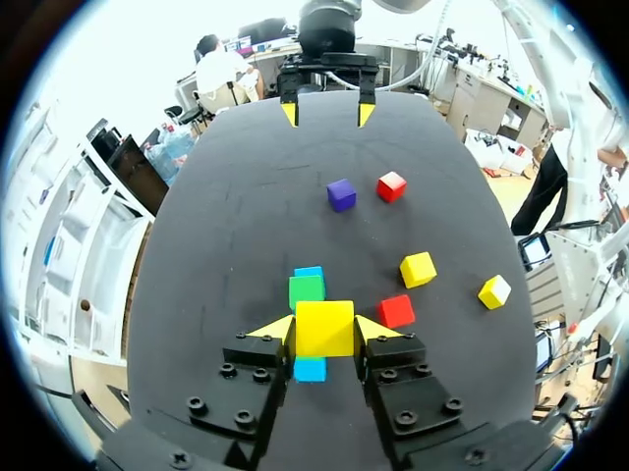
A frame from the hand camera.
Prompt: If an outpainting tool extended the scene outward past the blue cube seen at column 309, row 370, away from the yellow cube seen at column 418, row 269, which border would grow, left or right?
Response: left

Prompt: If the yellow cube seen at column 418, row 269 is going to bump into the blue cube seen at column 309, row 370 by moving sideways, it has to move which way in the picture, left or right?
Response: left

